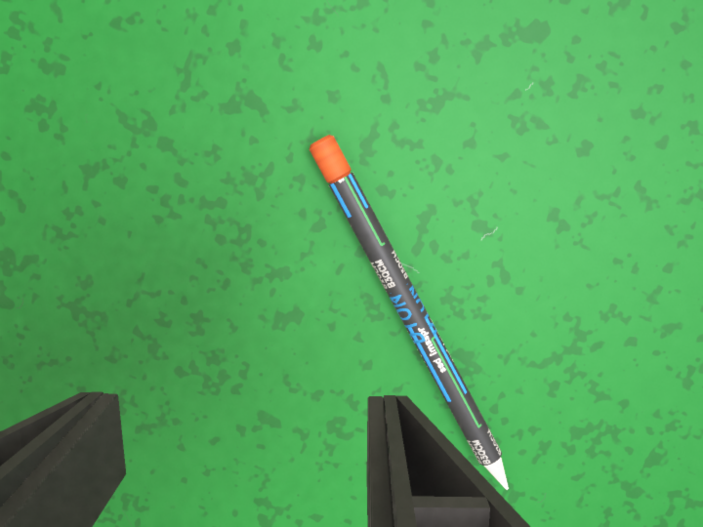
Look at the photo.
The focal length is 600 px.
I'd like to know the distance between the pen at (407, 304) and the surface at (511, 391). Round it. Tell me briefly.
About 5 centimeters apart.
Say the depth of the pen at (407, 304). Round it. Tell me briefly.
It's roughly 19 centimeters from the lens.
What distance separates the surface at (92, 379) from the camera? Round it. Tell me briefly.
Somewhere near 20 centimeters.
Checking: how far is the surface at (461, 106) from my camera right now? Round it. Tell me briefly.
19 centimeters from the camera.
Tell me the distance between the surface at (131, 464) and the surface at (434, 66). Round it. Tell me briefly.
17 centimeters
